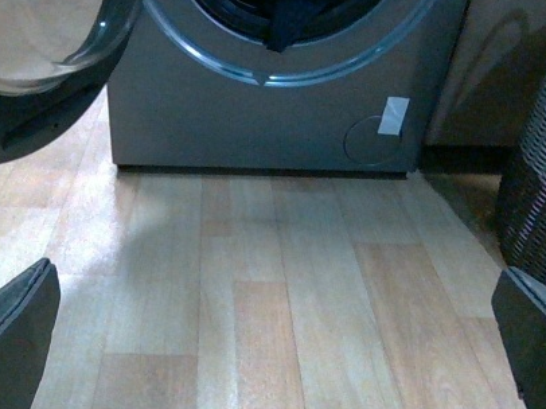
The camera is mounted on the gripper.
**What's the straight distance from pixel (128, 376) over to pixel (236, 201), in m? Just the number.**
0.426

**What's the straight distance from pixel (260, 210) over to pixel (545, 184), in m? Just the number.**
0.480

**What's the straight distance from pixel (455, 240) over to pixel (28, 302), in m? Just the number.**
1.022

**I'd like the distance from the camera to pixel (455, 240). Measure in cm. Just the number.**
103.4

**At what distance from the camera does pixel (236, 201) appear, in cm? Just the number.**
103.6

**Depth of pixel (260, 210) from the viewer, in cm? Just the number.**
102.2

